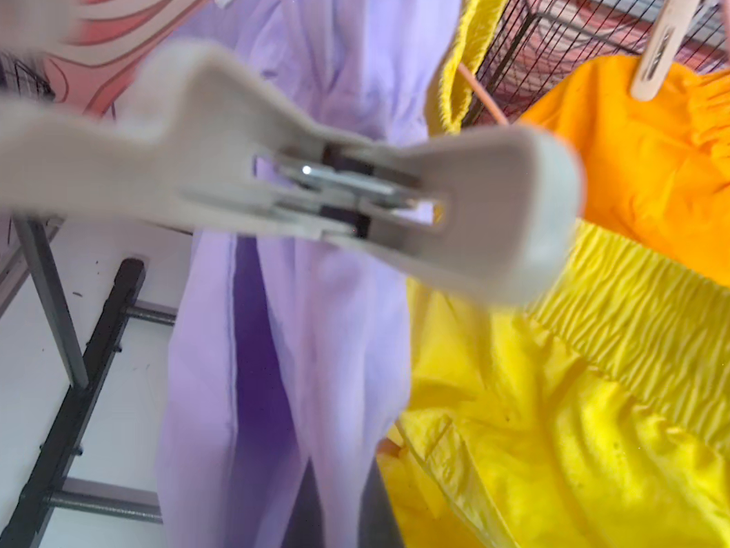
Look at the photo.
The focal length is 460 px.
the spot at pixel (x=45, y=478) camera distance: 17 inches
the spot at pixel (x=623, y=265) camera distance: 7 inches
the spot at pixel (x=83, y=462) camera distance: 18 inches
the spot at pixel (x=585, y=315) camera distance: 7 inches
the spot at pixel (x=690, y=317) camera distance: 6 inches
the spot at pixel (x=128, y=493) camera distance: 18 inches
